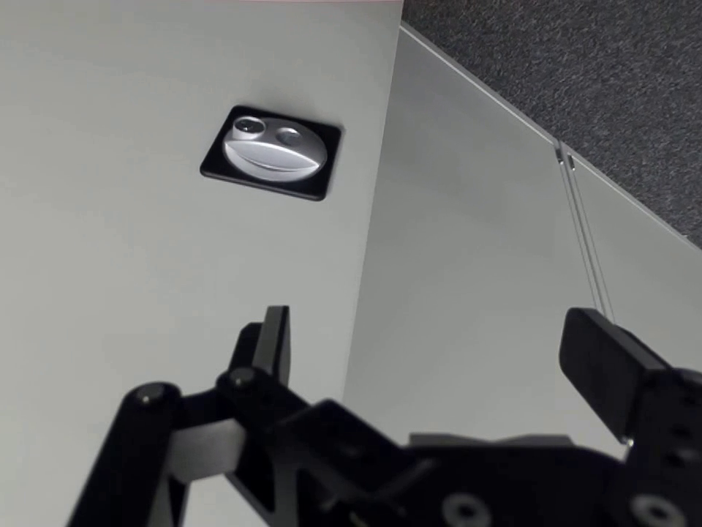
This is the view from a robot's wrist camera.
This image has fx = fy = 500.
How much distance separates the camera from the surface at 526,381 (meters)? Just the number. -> 0.76
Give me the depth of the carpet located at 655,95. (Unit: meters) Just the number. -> 1.33
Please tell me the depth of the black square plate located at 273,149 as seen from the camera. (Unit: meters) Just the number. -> 0.35
